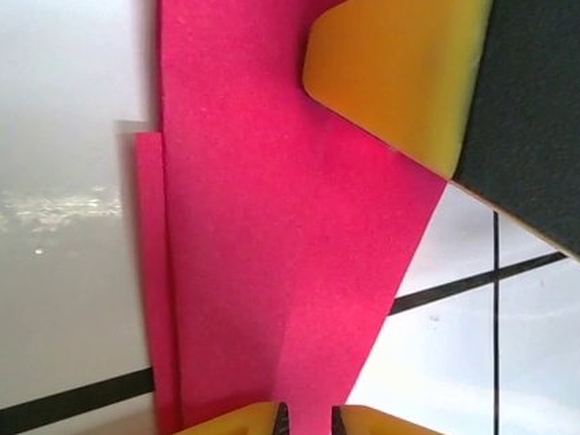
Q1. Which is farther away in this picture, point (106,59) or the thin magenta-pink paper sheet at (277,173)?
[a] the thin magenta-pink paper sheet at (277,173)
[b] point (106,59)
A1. [a] the thin magenta-pink paper sheet at (277,173)

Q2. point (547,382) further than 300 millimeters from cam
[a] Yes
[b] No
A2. [b] No

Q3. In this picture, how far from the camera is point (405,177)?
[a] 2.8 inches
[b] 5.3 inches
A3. [b] 5.3 inches

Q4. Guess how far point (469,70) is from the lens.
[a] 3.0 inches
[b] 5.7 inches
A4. [a] 3.0 inches

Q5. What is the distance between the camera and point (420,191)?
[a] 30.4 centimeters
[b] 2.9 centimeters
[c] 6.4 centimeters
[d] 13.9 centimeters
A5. [d] 13.9 centimeters

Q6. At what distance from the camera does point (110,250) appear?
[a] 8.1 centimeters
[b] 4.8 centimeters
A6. [a] 8.1 centimeters

